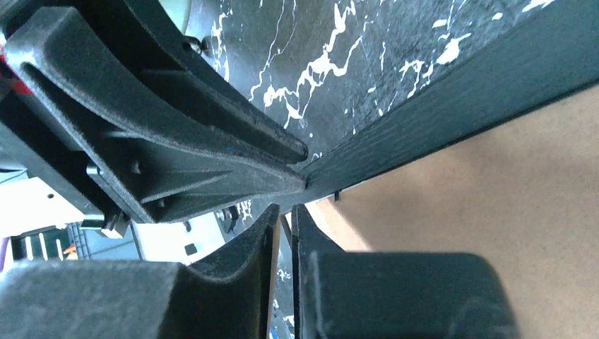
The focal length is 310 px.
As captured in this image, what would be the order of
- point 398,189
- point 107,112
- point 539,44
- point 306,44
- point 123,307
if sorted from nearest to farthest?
point 123,307 < point 539,44 < point 107,112 < point 398,189 < point 306,44

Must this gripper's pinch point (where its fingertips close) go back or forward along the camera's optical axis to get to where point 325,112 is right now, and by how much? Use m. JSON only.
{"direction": "forward", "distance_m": 0.027}

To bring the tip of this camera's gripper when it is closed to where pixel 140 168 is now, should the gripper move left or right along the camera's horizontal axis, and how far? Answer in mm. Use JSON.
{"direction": "left", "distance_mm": 63}

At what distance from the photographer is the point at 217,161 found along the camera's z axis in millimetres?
139

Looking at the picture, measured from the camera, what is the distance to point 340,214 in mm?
158

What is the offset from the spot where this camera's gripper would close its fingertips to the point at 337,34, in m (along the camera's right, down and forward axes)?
(0.026, -0.087, 0.003)

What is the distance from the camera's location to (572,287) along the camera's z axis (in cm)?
7.5

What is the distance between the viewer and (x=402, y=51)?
4.82 inches

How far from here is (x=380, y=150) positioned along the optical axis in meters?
0.12

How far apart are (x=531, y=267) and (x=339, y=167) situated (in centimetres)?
8.1

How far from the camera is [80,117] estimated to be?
0.10 m

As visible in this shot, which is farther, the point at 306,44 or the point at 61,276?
the point at 306,44

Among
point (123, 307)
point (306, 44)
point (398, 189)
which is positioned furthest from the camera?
point (306, 44)

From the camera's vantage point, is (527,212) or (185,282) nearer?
(185,282)

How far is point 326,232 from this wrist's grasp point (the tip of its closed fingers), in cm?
3.8

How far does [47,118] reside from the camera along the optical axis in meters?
0.10

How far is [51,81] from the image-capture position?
0.09 m

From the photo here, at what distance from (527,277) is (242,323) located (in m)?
0.08

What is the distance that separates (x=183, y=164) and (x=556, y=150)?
13.3 centimetres

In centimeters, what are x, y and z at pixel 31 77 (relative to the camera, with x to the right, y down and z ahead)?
(-7.3, -2.6, 8.2)

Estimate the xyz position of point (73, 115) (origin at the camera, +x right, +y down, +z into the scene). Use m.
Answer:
(-0.072, -0.018, 0.096)

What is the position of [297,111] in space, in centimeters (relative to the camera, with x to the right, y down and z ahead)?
(-0.2, -4.0, 20.3)

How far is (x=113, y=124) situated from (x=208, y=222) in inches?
18.97

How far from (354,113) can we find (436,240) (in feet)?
0.25

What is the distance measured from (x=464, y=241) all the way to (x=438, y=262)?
0.08 meters

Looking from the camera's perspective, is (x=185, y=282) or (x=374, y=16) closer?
(x=185, y=282)

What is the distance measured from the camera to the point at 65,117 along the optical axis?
0.311ft
